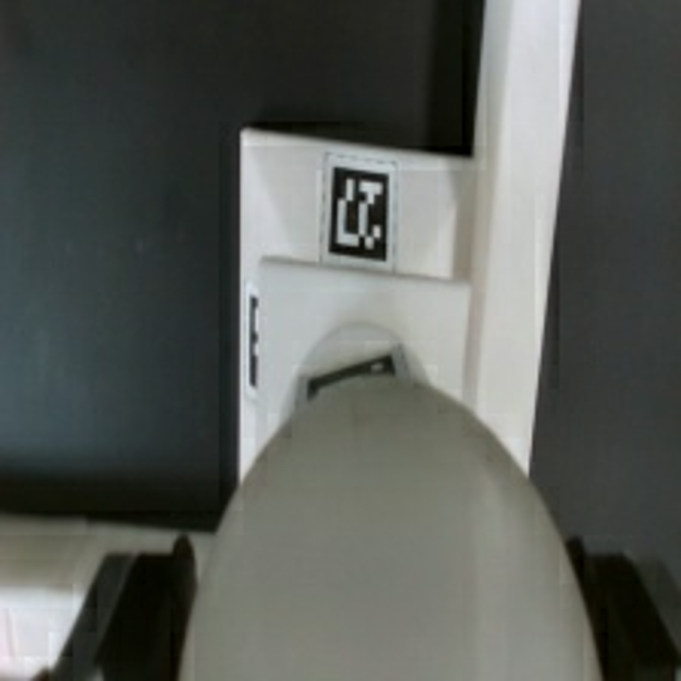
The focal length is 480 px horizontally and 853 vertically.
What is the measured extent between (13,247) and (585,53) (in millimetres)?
222

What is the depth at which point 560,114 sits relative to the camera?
152mm

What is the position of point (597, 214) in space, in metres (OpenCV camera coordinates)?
(0.099, -0.027, 0.189)

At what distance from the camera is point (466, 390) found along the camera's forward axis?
178mm

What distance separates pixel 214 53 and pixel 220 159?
0.02m

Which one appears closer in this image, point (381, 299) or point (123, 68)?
point (381, 299)

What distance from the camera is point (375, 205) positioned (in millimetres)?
171

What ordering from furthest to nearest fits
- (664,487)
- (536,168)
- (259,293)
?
(664,487)
(536,168)
(259,293)

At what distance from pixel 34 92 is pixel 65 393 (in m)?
0.07

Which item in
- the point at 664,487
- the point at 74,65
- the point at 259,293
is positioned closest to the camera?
the point at 259,293

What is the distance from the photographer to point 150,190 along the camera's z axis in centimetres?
18.5

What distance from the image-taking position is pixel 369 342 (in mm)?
127

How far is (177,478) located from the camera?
0.20 meters

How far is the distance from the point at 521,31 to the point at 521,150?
0.02 metres

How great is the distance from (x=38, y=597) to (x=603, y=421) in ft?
0.75

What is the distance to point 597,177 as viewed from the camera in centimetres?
18.7

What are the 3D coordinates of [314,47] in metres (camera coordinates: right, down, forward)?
(-0.011, -0.060, 0.178)

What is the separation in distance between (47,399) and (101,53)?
0.08 meters

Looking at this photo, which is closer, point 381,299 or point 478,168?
point 381,299

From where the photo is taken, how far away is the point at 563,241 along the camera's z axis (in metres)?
0.19

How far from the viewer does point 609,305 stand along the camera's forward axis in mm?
195

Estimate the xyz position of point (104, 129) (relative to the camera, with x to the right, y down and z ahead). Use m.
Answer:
(-0.091, -0.044, 0.181)

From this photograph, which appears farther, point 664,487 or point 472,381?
point 664,487
